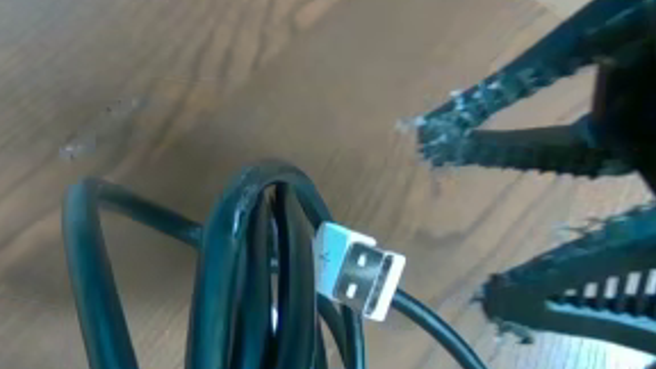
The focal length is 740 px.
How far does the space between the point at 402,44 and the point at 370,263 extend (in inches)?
23.88

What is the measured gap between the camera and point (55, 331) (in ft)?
1.345

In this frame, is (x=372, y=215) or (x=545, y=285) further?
(x=372, y=215)

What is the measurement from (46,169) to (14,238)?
6.0 cm

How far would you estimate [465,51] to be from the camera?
0.763 meters

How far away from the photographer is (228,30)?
64.2 cm

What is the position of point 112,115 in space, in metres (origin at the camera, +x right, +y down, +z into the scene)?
(-0.157, -0.051, 0.532)

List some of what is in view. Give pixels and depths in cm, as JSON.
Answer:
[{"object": "silver USB plug", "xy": [365, 272], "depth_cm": 13.9}]

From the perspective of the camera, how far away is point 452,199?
61.9 cm

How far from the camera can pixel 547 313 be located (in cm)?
20.1

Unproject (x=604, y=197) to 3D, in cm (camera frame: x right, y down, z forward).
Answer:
(24.0, 1.4, 70.2)

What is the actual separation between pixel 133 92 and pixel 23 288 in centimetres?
19.1

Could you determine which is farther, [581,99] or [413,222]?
[581,99]

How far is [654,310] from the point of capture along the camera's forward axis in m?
0.206

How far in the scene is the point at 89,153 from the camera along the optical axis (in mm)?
501

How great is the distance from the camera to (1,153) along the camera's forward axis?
1.548ft

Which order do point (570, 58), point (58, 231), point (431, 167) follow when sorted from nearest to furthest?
point (570, 58) → point (58, 231) → point (431, 167)

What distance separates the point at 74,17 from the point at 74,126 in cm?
11.5
